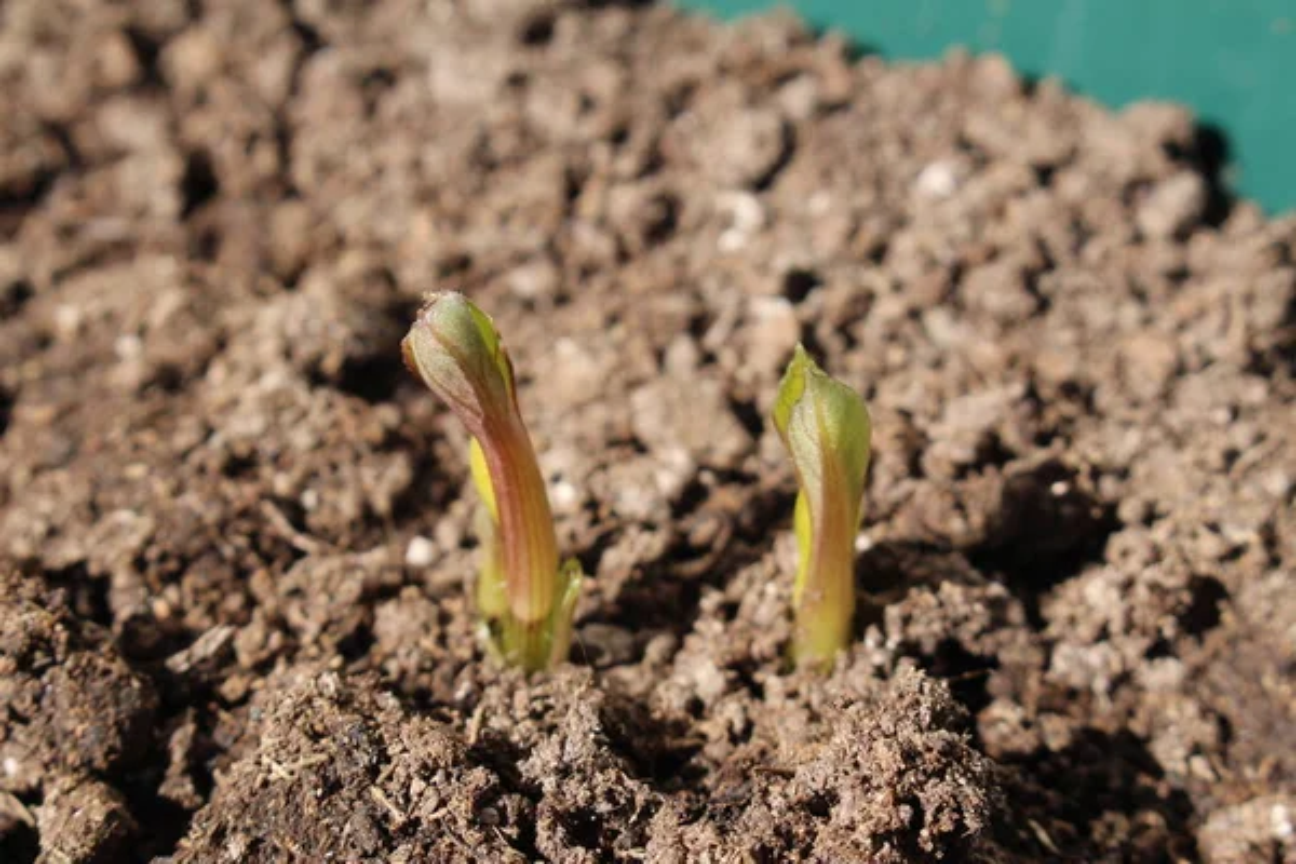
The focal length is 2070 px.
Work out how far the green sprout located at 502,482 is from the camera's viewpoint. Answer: Looks like 8 inches.
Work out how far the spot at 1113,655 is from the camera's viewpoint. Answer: Looks like 9 inches.
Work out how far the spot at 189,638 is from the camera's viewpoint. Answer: Looks like 9 inches.
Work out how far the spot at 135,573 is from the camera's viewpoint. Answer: Looks like 9 inches.
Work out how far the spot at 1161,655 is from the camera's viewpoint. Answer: Looks like 9 inches.
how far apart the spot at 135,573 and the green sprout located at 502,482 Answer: approx 2 inches
